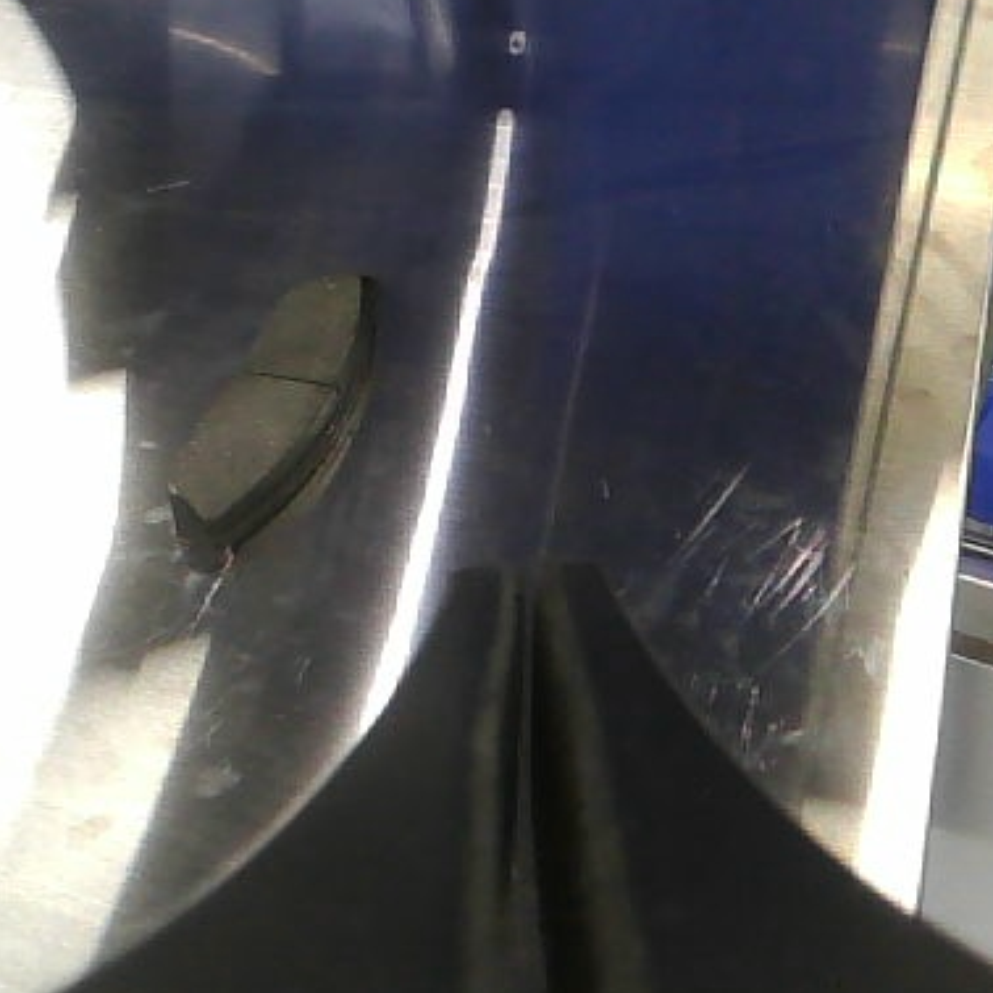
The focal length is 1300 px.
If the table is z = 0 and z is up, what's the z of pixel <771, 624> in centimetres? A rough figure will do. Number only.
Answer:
0
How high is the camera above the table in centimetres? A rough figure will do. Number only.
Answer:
30
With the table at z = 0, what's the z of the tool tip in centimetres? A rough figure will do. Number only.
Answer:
19
